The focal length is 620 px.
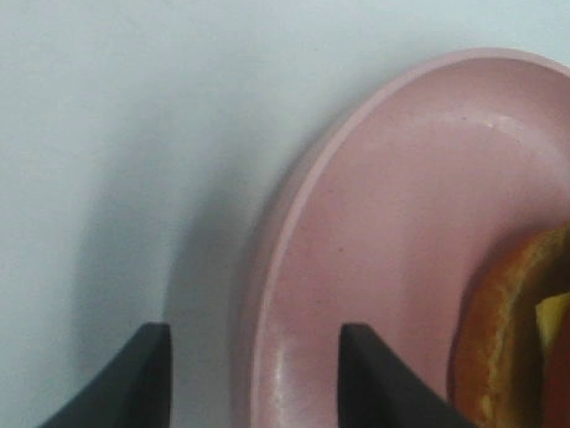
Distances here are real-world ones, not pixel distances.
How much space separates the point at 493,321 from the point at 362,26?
0.109m

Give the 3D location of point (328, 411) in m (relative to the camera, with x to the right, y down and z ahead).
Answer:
(0.013, 0.059, 0.189)

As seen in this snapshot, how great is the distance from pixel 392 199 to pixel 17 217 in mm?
116

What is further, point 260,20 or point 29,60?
point 260,20

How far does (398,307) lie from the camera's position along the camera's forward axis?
206mm

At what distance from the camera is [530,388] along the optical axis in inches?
7.38

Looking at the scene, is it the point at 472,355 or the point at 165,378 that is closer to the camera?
the point at 165,378

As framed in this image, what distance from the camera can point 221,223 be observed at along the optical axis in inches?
7.19

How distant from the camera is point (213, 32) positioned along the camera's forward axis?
0.188m

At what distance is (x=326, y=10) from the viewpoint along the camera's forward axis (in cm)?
21.2

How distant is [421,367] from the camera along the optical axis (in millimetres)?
207

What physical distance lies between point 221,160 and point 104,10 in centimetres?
5.3

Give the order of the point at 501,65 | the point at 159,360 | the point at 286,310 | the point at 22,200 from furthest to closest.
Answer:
the point at 501,65, the point at 286,310, the point at 22,200, the point at 159,360

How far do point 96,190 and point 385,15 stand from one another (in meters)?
0.125

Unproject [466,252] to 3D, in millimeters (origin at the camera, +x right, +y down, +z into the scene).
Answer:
(64, 13, 222)

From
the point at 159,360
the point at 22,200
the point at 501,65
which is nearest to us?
the point at 159,360

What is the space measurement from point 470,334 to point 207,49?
12.3 centimetres

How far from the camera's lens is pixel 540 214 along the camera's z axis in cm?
23.7

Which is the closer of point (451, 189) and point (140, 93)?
point (140, 93)

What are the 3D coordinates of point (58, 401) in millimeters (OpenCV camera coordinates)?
(-57, 47, 156)

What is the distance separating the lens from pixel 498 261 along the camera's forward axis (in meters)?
0.214

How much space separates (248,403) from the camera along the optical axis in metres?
0.170

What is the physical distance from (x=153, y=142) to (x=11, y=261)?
0.163 feet
